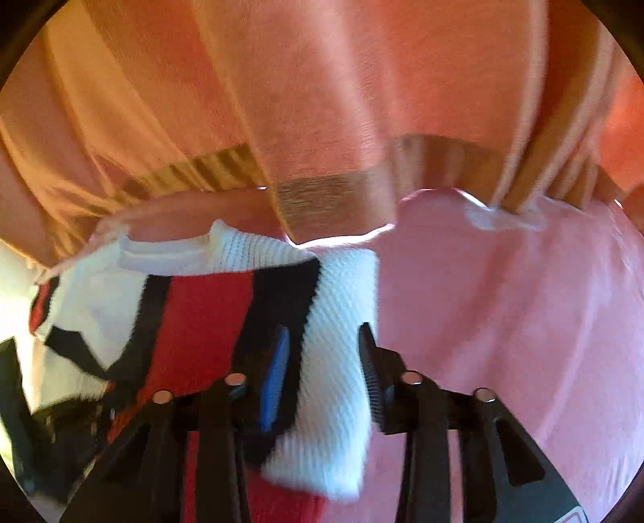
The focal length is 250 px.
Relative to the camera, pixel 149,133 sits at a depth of 20 centimeters.
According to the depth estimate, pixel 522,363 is 13 centimeters from the camera.
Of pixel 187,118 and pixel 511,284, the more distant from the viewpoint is pixel 187,118.
